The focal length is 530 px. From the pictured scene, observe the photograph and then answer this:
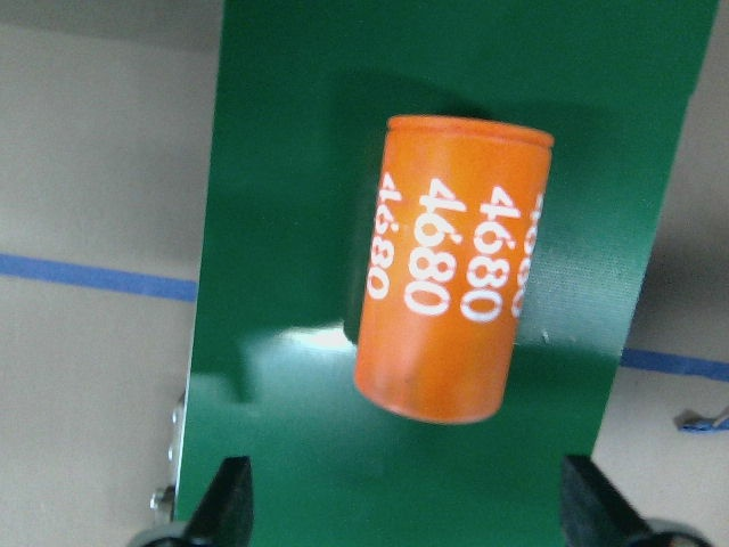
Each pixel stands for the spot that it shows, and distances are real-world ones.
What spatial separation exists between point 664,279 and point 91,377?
0.28 m

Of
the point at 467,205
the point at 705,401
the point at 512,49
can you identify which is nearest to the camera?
the point at 467,205

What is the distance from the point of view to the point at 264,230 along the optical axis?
0.17 metres

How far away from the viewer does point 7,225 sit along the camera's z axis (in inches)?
9.16

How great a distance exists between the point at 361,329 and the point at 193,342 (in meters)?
0.06

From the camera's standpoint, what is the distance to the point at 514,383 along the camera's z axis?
18.6 cm

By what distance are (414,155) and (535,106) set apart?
0.176 feet

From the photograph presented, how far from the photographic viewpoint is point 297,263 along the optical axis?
0.17 m

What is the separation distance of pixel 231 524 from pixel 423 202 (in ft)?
0.30

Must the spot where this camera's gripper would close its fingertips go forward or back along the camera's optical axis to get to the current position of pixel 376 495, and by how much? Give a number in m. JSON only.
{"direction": "forward", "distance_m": 0.032}

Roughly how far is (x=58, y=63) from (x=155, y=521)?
0.727 feet

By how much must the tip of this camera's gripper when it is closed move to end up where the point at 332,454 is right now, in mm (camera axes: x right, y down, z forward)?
(-25, 6, 28)

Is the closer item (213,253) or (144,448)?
(213,253)

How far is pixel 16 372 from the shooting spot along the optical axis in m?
0.25

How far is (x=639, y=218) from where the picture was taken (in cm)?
17.5

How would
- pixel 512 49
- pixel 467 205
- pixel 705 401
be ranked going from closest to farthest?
pixel 467 205
pixel 512 49
pixel 705 401

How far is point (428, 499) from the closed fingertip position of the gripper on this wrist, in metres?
0.04

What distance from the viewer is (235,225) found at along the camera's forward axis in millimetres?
168

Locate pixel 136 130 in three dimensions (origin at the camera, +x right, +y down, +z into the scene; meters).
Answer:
(-0.101, -0.062, 0.228)

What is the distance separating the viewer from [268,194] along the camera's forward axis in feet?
0.55

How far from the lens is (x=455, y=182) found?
0.440 feet

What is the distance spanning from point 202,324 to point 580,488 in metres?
0.12

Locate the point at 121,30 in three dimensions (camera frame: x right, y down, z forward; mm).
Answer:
(-103, -101, 218)

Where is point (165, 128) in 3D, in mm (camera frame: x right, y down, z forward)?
(-88, -63, 228)

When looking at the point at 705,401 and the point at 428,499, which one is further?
the point at 705,401

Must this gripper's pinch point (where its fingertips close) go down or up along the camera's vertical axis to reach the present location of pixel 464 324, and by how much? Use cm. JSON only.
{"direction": "up", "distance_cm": 4.5}

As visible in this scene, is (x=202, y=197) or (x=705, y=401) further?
(x=705, y=401)
